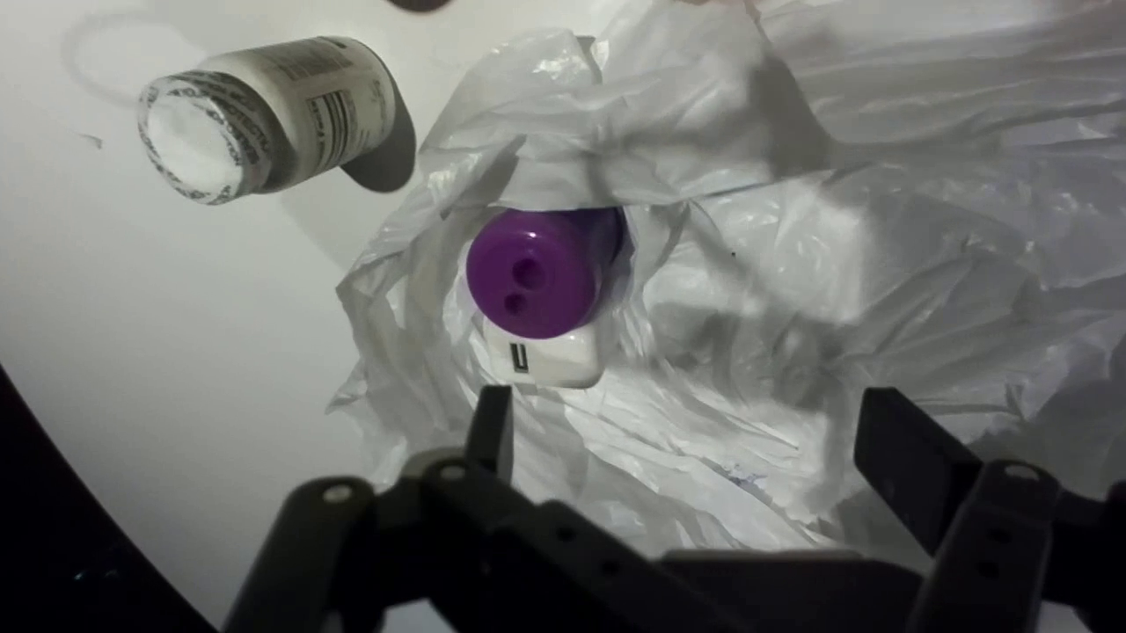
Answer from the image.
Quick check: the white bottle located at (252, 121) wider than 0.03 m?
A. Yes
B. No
A
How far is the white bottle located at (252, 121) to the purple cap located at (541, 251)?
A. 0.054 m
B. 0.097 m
B
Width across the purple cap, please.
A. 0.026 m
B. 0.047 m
B
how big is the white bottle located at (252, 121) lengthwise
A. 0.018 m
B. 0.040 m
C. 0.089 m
C
